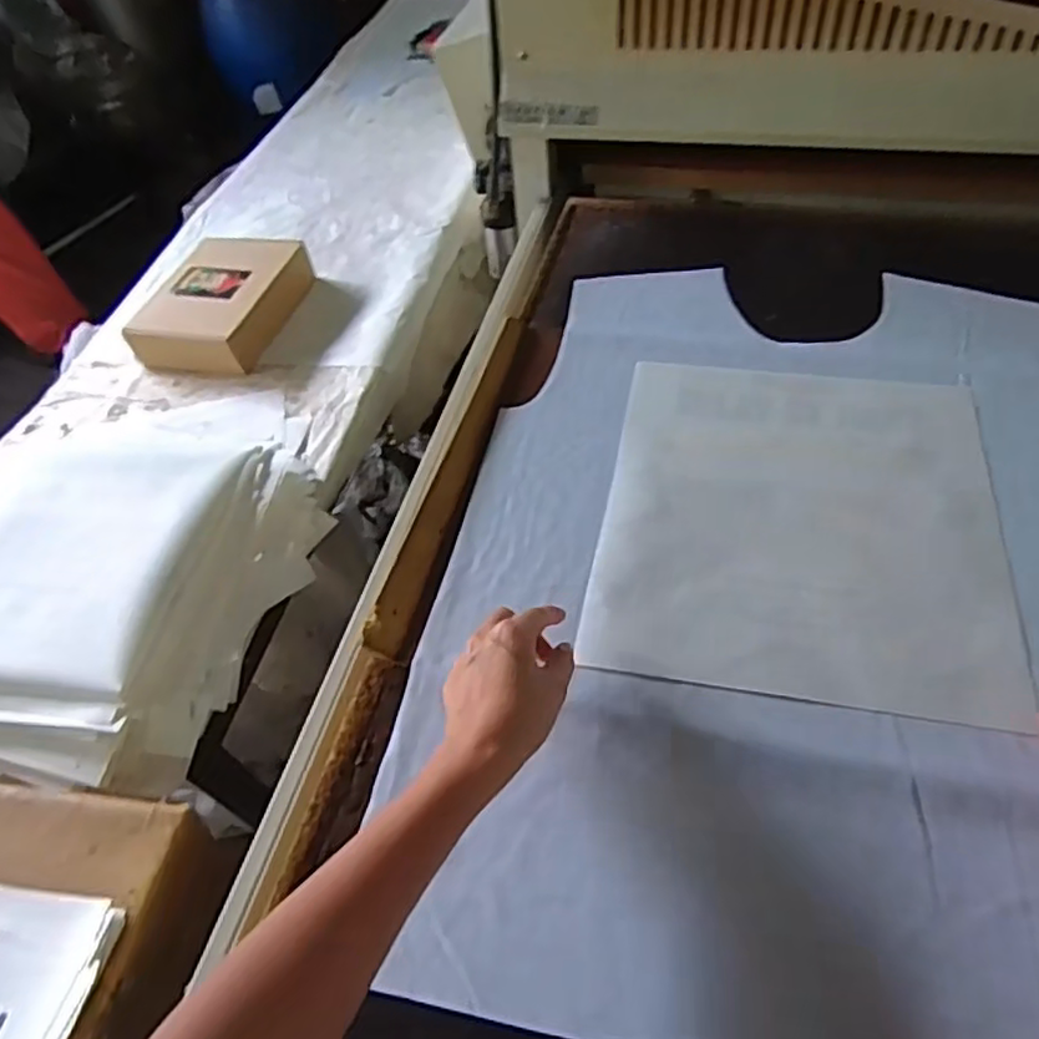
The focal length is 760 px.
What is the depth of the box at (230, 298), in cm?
127.1
